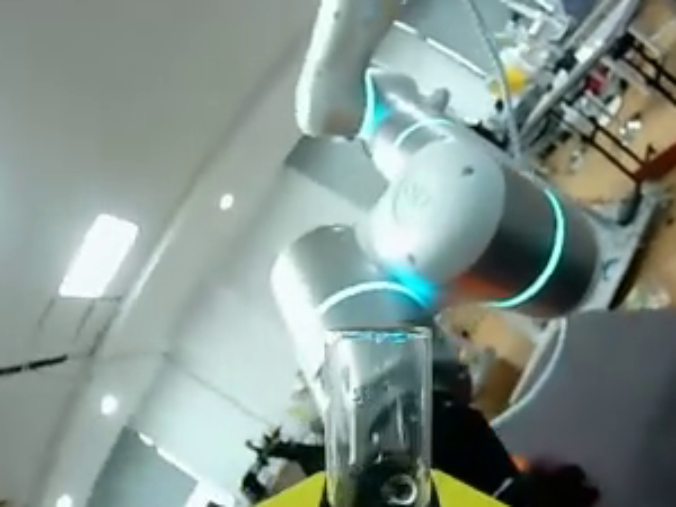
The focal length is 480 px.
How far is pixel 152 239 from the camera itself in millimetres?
3736

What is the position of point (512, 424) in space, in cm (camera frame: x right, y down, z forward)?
(24.3, 23.8, 60.7)

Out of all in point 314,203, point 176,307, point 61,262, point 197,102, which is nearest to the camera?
point 61,262

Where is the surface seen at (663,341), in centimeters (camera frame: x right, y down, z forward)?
(33.1, 8.4, 40.1)

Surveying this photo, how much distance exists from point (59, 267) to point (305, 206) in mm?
3151

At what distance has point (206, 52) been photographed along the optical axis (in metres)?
2.842

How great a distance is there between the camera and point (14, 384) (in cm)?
259.8

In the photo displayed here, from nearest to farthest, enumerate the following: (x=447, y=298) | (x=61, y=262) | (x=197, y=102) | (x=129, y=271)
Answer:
(x=447, y=298)
(x=61, y=262)
(x=197, y=102)
(x=129, y=271)

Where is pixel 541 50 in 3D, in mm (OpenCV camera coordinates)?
(1780, -1871, 3761)

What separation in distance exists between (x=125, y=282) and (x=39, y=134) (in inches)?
77.20

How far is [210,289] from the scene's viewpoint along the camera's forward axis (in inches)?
207.16

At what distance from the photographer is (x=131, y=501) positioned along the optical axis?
5.023 m

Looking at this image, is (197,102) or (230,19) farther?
(197,102)

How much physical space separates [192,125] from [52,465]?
10.514 ft

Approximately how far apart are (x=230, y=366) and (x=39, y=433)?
2.350 m

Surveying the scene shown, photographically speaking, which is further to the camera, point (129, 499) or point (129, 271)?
point (129, 499)

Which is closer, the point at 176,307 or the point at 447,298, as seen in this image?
the point at 447,298

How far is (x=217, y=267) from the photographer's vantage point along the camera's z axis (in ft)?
17.369

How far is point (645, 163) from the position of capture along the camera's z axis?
218.7 cm

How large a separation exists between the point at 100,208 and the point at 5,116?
1178 millimetres

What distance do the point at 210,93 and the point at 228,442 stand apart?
12.419ft

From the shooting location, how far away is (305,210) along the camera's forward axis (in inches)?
212.24

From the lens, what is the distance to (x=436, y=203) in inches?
11.62
